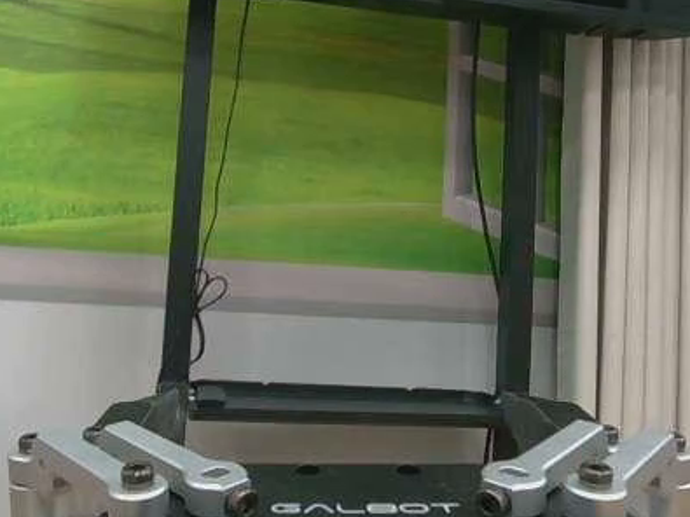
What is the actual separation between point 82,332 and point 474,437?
67.1 centimetres

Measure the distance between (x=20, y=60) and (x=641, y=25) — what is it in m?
0.964

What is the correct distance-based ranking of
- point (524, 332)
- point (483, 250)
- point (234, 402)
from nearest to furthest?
point (234, 402), point (524, 332), point (483, 250)

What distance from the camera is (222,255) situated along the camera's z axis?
43.82 inches

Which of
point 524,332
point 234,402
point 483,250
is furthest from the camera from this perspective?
point 483,250

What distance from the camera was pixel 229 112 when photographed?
1125 mm

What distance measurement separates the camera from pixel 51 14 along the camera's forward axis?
42.49 inches

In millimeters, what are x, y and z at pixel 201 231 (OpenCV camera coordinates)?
(-236, -44, 1108)

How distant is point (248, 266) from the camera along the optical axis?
1120 mm

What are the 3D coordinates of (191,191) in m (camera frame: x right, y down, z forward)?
(-0.221, -0.097, 0.969)

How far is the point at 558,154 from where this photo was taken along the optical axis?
3.998 ft

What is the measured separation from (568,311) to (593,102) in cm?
33.8

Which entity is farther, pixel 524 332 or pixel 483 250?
pixel 483 250

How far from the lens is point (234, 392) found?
0.974 metres

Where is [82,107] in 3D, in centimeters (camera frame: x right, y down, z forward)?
(-42.6, -24.6, 108.2)

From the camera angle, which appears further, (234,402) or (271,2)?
(271,2)

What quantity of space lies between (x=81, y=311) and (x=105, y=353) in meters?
0.078

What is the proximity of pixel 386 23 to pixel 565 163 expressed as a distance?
1.266ft

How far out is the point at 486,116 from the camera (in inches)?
47.56

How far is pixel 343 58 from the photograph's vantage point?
1.165 meters

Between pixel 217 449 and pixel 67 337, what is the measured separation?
29.9 cm

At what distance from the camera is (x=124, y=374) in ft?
3.532
